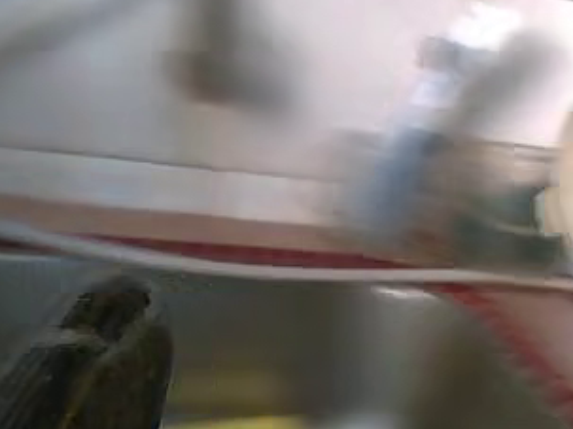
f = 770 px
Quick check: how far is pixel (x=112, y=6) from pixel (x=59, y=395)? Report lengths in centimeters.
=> 49.7 cm.
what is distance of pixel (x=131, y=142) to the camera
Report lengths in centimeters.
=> 56.5 cm.
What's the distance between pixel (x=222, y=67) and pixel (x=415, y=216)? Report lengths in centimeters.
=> 17.6 cm.
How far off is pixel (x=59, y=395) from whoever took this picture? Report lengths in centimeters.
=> 7.0 cm.
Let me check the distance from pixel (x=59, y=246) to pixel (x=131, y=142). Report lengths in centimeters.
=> 10.6 cm.
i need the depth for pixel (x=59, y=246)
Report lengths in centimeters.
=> 49.5 cm.
